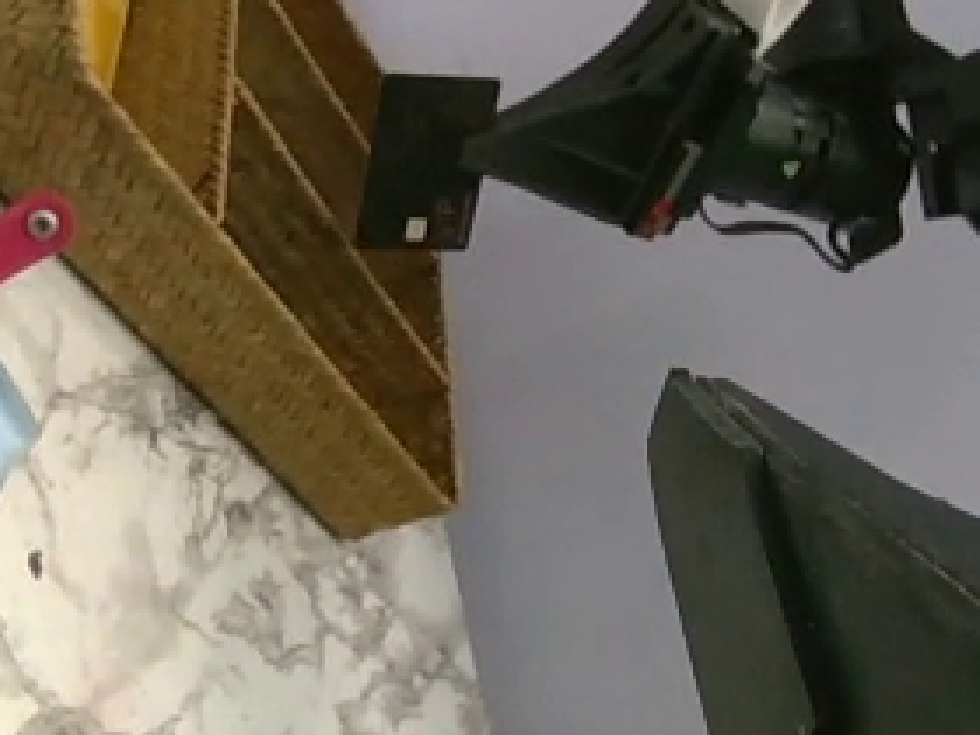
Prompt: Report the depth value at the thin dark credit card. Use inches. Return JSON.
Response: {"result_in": 23.5}

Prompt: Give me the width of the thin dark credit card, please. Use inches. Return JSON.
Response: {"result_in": 1.9}

